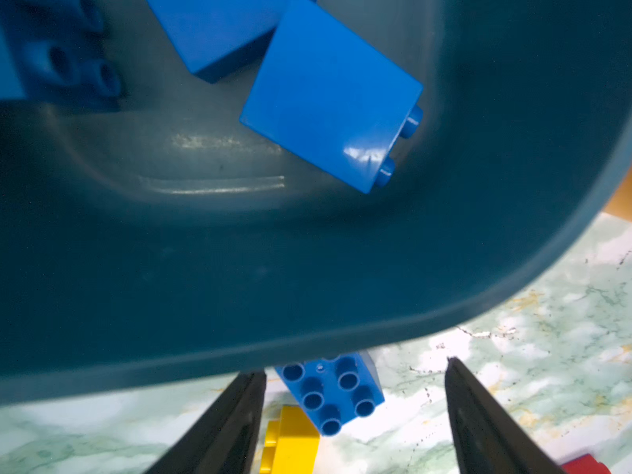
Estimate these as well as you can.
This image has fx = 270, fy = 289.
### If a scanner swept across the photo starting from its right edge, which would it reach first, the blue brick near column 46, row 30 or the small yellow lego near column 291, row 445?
the small yellow lego

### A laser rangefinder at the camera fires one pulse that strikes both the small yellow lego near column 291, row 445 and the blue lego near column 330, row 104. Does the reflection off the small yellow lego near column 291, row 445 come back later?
yes

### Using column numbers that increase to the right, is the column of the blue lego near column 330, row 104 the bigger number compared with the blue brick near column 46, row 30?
yes

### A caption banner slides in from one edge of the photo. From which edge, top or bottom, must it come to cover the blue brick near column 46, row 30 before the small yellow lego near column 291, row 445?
top

